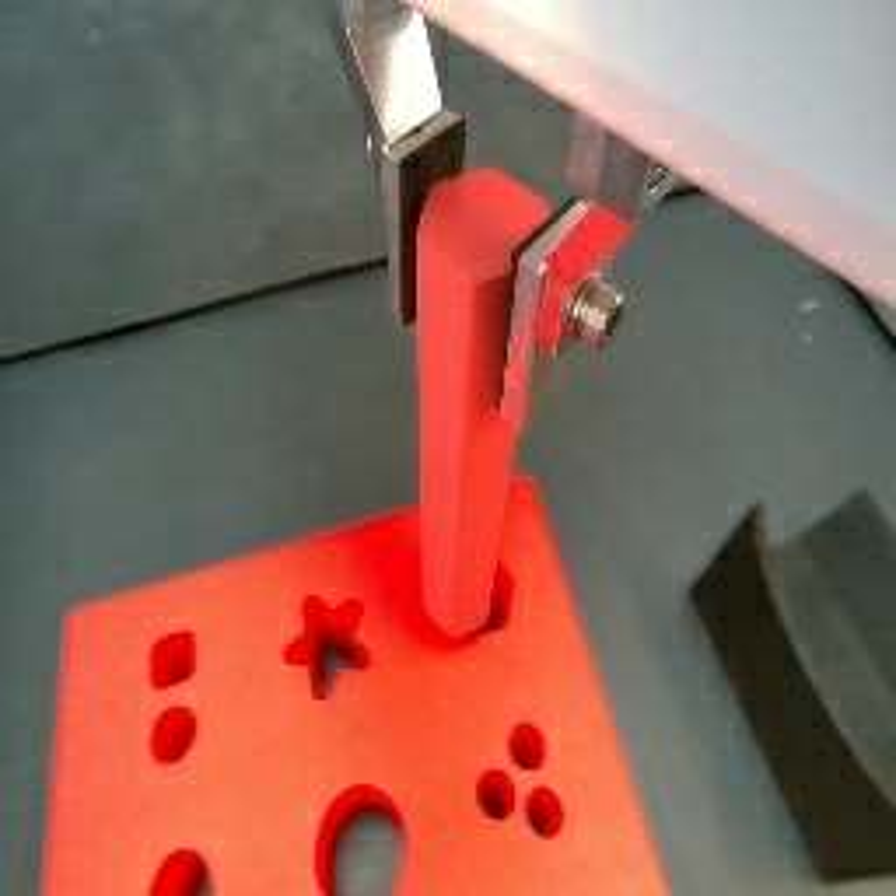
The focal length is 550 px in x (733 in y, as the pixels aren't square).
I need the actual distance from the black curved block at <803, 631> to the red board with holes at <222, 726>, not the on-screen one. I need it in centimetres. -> Straight line: 30 cm.
